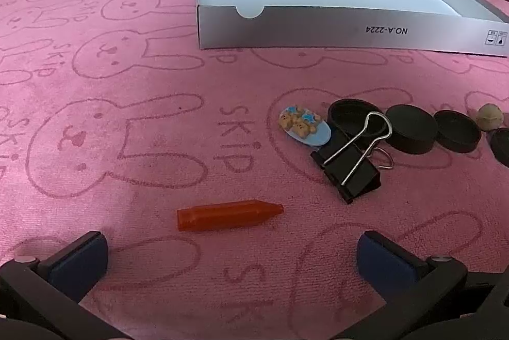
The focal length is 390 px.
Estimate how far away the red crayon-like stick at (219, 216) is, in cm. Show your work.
Real size ~ 4.7 cm
Endpoints: (177, 222), (283, 209)
Size in the image = sqrt((283 - 177)**2 + (222 - 209)**2) = 107 px
Depth = focal length * real size / size in the image = 390 * 4.7 / 107 = 17.1 cm
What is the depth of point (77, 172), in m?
0.19
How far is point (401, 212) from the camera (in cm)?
17.1
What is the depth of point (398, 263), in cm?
10.7
